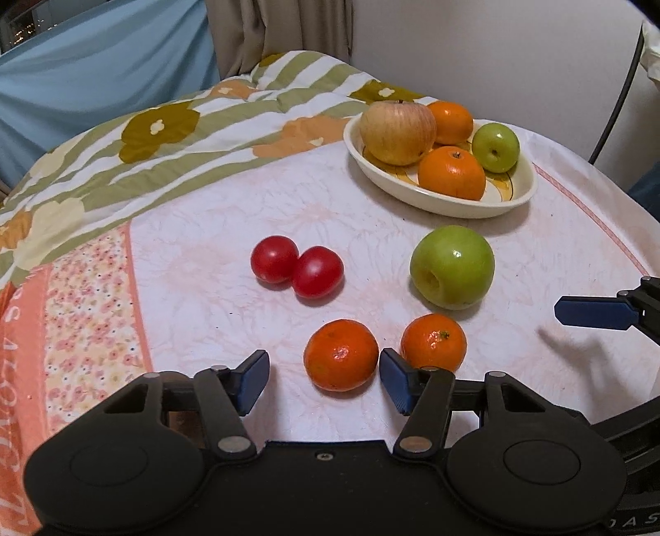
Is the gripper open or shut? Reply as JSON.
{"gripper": "open"}
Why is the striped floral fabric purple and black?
It isn't; it's mainly green and white.
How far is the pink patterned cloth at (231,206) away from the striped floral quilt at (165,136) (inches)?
24.5 in
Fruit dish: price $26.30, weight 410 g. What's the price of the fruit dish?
The fruit dish costs $26.30.
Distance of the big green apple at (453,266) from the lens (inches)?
6.3 in
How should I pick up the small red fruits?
Grip them gently one at a time so they don't bruise or roll away.
